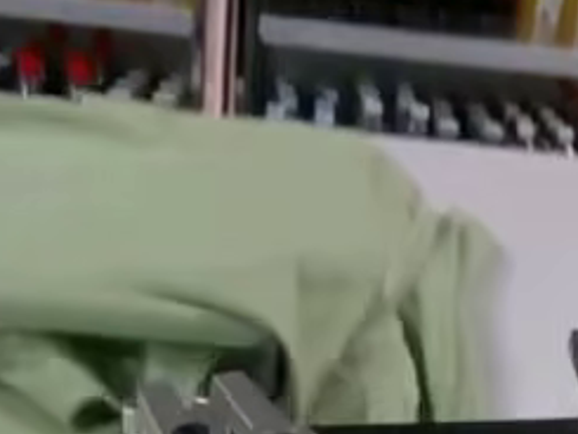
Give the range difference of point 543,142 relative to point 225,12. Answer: 0.18 m
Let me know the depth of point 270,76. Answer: 1.48 m
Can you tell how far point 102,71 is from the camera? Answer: 1.40 m
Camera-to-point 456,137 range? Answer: 1.34 m
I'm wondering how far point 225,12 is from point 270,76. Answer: 0.33 m
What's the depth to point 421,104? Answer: 1.34 m
